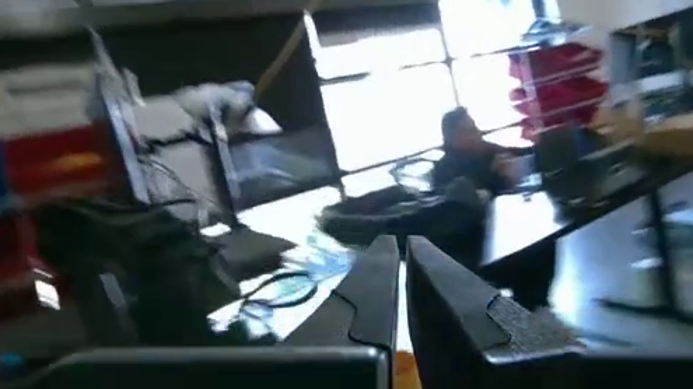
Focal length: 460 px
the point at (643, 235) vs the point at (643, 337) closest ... the point at (643, 337)
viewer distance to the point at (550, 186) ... 5 feet
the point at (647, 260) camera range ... 7 feet
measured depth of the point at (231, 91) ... 9 feet
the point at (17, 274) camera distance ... 7 feet
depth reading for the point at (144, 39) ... 11 feet
